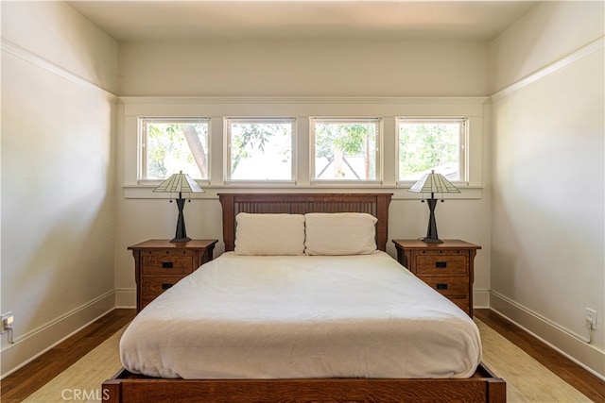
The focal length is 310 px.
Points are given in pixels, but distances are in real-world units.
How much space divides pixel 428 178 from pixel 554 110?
3.62ft

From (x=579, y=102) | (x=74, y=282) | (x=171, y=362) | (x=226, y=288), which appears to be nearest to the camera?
(x=171, y=362)

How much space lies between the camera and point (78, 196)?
286 cm

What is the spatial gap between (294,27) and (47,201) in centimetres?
270

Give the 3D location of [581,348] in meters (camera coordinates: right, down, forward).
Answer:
(2.04, 1.07, 2.25)

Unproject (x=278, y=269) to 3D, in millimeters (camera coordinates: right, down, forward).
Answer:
(-182, 513, 2328)

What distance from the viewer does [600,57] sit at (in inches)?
83.7

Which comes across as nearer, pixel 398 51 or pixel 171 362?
pixel 171 362

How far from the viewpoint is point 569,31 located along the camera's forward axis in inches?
94.7

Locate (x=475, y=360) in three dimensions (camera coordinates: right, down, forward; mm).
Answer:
(774, 709, 1378)

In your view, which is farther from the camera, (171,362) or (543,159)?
(543,159)

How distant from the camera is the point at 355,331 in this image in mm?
1377

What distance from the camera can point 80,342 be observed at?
2.61 m

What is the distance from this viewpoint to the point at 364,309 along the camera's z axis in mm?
1525

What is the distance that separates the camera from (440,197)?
11.1 feet

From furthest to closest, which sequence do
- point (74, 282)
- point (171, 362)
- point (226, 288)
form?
point (74, 282) > point (226, 288) > point (171, 362)

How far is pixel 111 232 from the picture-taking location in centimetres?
334

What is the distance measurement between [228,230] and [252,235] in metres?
0.50

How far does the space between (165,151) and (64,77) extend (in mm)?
1075

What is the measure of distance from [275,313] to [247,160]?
2252 mm

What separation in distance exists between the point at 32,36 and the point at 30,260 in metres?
1.72

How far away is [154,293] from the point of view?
9.30 feet

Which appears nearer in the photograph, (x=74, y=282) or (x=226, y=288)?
(x=226, y=288)
